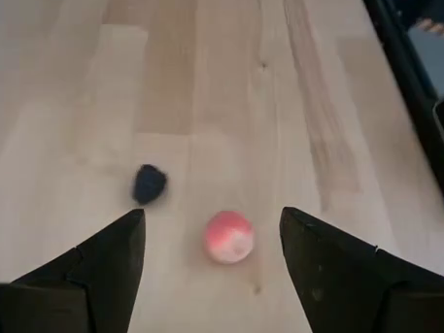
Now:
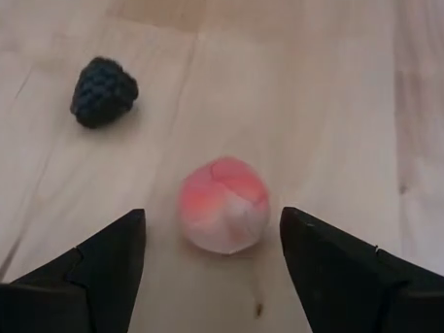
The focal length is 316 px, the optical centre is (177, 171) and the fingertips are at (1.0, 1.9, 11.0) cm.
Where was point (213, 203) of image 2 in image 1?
[223, 236]
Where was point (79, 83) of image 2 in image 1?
[136, 181]
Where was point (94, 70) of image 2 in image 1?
[144, 172]
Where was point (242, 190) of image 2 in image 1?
[237, 228]
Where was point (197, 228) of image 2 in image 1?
[216, 250]
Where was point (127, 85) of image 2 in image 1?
[162, 178]
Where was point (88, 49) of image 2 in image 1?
[128, 156]
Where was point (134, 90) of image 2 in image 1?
[164, 179]
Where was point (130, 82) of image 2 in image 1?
[162, 175]
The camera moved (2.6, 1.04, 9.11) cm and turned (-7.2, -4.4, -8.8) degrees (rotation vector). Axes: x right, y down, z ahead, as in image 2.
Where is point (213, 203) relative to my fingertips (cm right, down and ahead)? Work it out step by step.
Match in image 1: (223, 236)
Lens distortion: small
Without the rotation = (223, 236) rotated by (7.2, 4.4, 8.8) degrees = (239, 204)
Shift in x = 239 - 213 = 26 px
Pixels from centre = 239 - 177 = 62 px
Depth = (focal length * move right - pixels from centre * move ahead) / shift = (316 * 2.6 - 62 * 9.11) / 26 = (821.6 - 564.82) / 26 = 256.78 / 26 = 9.9 cm
Right of the camera = (x - centre x) * depth / focal length = (213 - 177) * 9.9 / 316 = 1.1 cm
Down from the camera = (y - centre y) * depth / focal length = (203 - 171) * 9.9 / 316 = 1.0 cm
From the fingertips = (right, down, depth) - fingertips = (1.1, 1.0, 9.9) - (1.0, 1.9, 11.0) = (0.1, -0.9, -1.1) cm
Between the fingers? maybe
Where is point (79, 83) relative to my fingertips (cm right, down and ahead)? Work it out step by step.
Match in image 1: (136, 181)
Lens distortion: small
Without the rotation = (136, 181) rotated by (7.2, 4.4, 8.8) degrees = (162, 137)
Shift in x = 162 - 79 = 83 px
Pixels from centre = 162 - 177 = -15 px
Depth = (focal length * move right - pixels from centre * move ahead) / shift = (316 * 2.6 - (-15) * 9.11) / 83 = (821.6 - (-136.65)) / 83 = 958.25 / 83 = 11.5 cm
Right of the camera = (x - centre x) * depth / focal length = (79 - 177) * 11.5 / 316 = -3.6 cm
Down from the camera = (y - centre y) * depth / focal length = (83 - 171) * 11.5 / 316 = -3.2 cm
From the fingertips = (right, down, depth) - fingertips = (-3.6, -3.2, 11.5) - (1.0, 1.9, 11.0) = (-4.6, -5.1, 0.5) cm
Between the fingers? no
